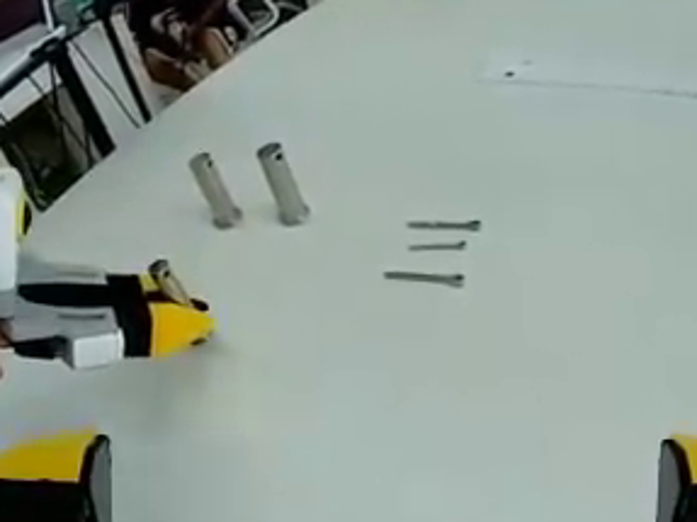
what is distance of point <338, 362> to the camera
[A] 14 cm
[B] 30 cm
[B] 30 cm
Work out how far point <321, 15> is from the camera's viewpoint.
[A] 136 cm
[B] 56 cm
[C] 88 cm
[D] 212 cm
[C] 88 cm
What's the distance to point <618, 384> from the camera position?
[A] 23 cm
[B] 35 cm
[A] 23 cm
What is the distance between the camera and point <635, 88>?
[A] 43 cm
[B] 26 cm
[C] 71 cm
[A] 43 cm
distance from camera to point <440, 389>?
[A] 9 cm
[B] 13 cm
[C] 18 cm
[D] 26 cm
[D] 26 cm
